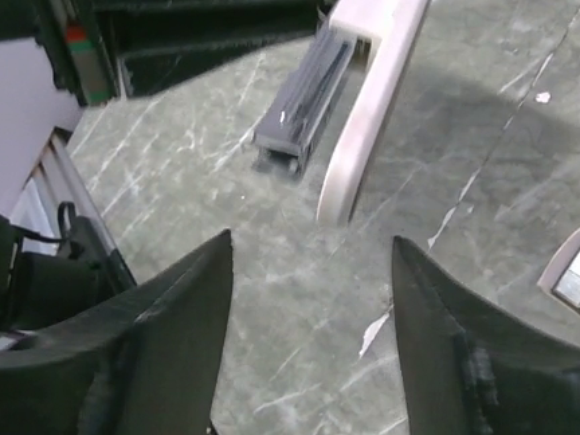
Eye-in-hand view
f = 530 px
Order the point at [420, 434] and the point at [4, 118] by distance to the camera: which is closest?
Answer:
That's the point at [420, 434].
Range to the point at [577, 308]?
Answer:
It's about 19.3 centimeters away.
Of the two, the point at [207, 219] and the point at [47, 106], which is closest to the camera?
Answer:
It's the point at [207, 219].
